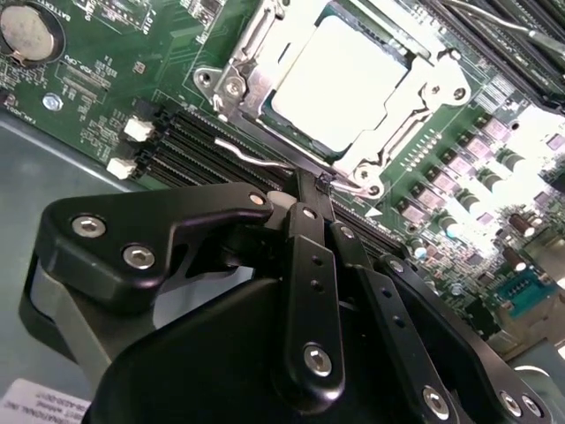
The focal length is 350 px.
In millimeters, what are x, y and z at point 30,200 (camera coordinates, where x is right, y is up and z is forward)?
(-118, 4, 162)

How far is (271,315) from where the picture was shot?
7.8 centimetres

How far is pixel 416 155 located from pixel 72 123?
0.16 meters

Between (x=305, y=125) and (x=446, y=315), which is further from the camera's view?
(x=305, y=125)

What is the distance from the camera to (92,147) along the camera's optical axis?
164 mm

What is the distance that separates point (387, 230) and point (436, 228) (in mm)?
25

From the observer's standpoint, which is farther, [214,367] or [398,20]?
[398,20]

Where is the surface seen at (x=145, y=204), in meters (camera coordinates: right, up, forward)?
(-0.033, 0.001, 0.085)

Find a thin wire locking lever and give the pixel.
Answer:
(248, 158)

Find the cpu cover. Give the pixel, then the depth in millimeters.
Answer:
[416,110], 150 millimeters

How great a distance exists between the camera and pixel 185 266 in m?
0.10

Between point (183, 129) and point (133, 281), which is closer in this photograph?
point (133, 281)

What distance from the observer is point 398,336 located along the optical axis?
0.255 feet

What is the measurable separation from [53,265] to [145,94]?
10.6 cm

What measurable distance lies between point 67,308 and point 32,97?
13.0 centimetres

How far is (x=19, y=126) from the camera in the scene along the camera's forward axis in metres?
0.16

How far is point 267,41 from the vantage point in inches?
5.33

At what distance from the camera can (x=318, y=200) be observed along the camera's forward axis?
138mm

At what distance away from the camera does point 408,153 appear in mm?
163
